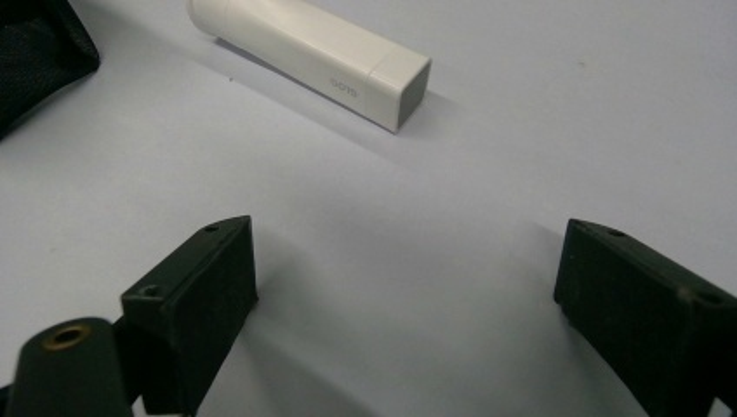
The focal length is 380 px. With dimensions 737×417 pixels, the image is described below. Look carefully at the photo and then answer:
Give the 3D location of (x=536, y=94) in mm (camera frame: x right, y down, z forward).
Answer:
(61, -41, 136)

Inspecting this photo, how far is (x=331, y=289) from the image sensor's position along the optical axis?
102 mm

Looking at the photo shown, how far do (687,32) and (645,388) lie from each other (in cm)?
15.8

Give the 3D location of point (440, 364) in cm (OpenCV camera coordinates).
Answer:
(1.8, 3.8, 9.3)

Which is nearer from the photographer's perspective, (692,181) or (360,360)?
(360,360)

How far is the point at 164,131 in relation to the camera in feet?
0.422

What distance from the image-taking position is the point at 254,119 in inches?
5.15

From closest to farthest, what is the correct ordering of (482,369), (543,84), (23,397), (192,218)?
(23,397)
(482,369)
(192,218)
(543,84)

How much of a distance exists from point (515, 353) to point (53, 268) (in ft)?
0.416

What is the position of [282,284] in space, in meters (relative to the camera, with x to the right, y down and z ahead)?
(-0.023, 0.021, 0.103)

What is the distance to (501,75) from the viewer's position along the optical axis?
0.462 feet

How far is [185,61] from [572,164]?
145 millimetres

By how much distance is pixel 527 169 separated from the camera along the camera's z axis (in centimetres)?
12.0

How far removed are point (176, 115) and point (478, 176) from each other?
105mm

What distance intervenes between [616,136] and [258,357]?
0.430 feet

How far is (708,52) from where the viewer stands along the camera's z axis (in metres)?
0.146

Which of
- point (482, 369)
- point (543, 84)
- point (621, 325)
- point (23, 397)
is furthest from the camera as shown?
point (543, 84)

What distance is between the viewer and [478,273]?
0.341ft

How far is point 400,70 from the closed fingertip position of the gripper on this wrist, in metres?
0.048

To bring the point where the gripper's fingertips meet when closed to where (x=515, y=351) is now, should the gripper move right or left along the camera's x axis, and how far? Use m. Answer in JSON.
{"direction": "right", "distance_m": 0.028}

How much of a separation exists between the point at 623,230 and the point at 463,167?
5.0 centimetres

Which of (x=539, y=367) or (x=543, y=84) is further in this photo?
(x=543, y=84)

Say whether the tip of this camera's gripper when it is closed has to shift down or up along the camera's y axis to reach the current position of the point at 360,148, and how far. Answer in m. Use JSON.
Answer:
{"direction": "up", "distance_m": 0.026}

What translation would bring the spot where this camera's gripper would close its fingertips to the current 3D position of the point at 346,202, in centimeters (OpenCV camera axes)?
(-1.5, -0.8, 0.2)

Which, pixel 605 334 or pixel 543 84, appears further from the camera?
pixel 543 84

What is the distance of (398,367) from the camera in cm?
9.3

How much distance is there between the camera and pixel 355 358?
93mm
